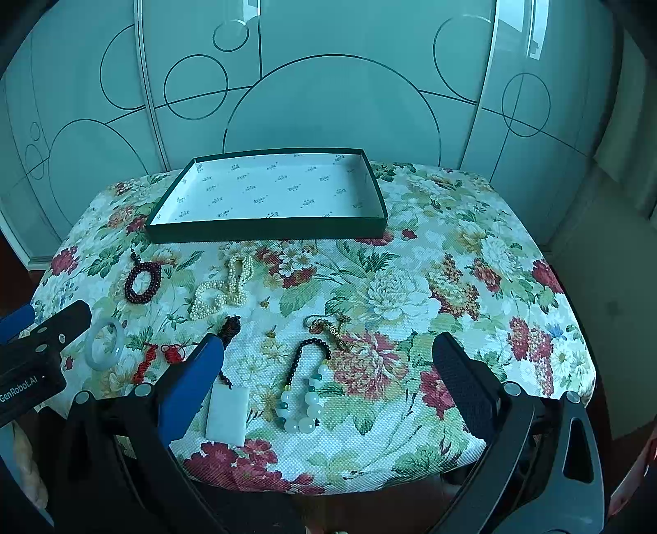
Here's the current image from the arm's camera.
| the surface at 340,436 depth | 17 centimetres. |
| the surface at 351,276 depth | 29 centimetres. |
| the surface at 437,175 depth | 47 centimetres. |
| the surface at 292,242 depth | 32 centimetres. |
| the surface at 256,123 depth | 45 centimetres. |
